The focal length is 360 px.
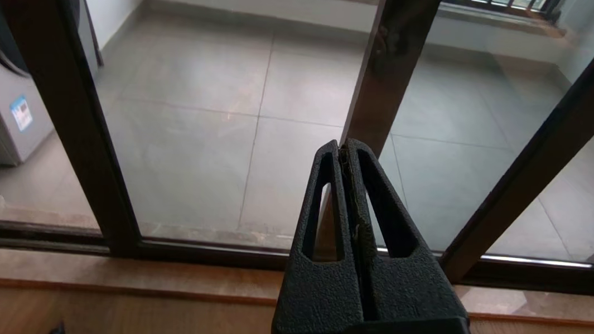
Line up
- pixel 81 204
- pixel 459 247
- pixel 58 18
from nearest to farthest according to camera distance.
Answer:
pixel 58 18 → pixel 459 247 → pixel 81 204

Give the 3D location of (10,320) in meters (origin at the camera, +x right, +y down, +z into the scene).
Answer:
(-0.716, 0.385, 0.933)

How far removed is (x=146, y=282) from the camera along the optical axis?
1015mm

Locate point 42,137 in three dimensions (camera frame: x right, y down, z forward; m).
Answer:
(-0.901, -0.105, 1.307)

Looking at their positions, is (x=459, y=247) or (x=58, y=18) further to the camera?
(x=459, y=247)

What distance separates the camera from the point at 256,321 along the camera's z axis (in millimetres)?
985

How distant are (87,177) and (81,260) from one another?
364 millimetres

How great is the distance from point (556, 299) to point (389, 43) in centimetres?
114.2

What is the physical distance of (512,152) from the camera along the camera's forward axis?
0.672 meters

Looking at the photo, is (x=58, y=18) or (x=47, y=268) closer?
(x=58, y=18)

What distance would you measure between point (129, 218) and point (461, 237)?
2.730 feet

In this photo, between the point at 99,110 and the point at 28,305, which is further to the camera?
the point at 28,305

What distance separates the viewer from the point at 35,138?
1.272 metres

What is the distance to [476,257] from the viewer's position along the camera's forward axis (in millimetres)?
893

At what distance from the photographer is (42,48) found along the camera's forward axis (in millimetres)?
581

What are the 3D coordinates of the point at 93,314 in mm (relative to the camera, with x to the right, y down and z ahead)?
(-528, 385, 958)

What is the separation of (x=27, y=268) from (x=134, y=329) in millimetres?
352

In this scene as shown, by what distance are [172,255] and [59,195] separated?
49.3 cm

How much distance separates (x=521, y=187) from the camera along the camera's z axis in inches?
26.80

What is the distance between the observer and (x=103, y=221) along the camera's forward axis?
0.948 meters

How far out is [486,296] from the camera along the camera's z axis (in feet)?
3.697

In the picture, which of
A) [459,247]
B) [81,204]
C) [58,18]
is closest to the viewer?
[58,18]

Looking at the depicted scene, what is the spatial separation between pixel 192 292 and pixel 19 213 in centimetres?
63.3
